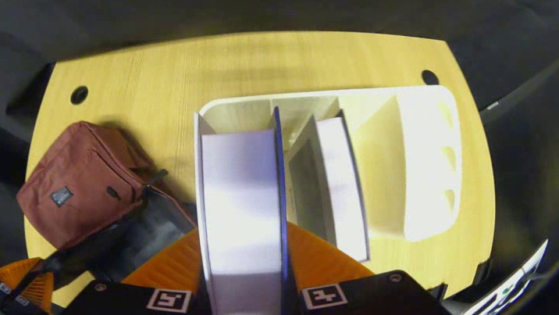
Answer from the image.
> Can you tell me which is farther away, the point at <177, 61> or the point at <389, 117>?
point at <177, 61>
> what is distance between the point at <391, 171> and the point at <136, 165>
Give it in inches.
15.4
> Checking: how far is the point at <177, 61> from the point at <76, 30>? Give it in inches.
9.6
